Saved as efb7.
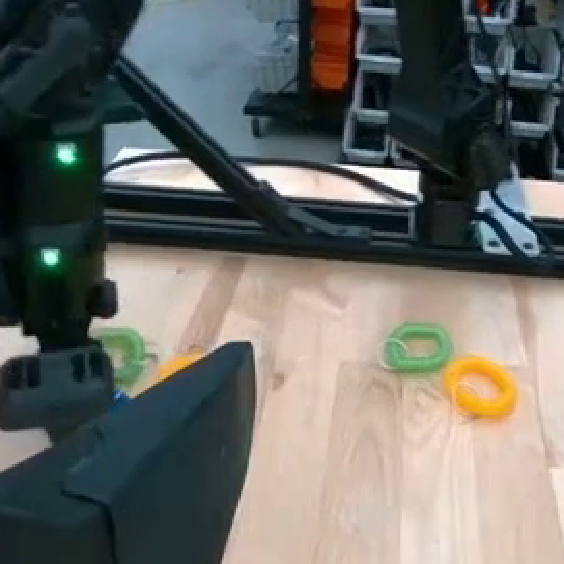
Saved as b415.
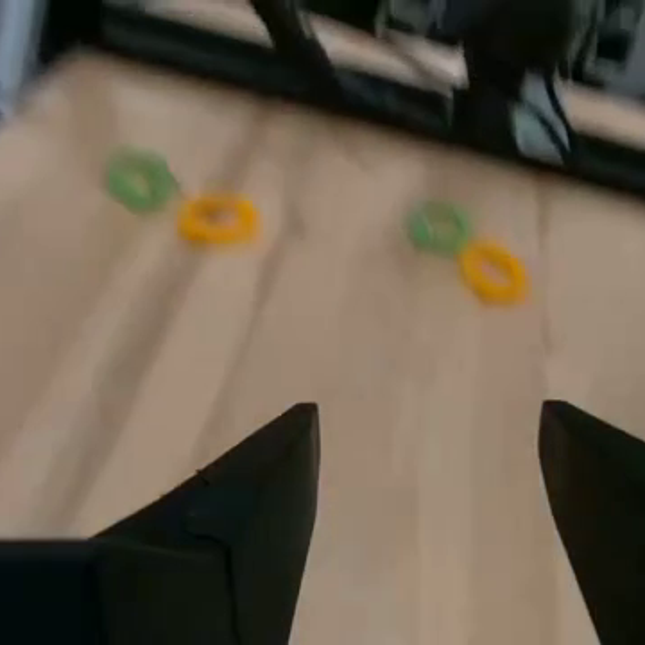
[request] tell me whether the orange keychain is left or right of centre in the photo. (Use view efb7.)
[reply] right
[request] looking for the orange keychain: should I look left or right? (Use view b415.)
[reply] left
